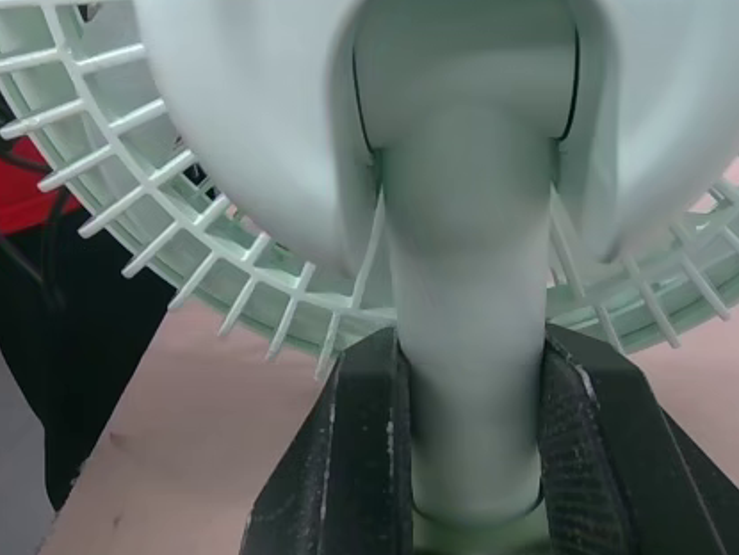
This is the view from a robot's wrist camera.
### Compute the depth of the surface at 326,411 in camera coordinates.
Approx. 69 mm.

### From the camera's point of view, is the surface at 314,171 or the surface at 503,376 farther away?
The surface at 503,376.

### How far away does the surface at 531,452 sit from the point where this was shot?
Approx. 91 mm.

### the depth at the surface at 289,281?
Approx. 106 mm.

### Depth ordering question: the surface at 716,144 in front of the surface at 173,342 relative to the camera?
Yes.

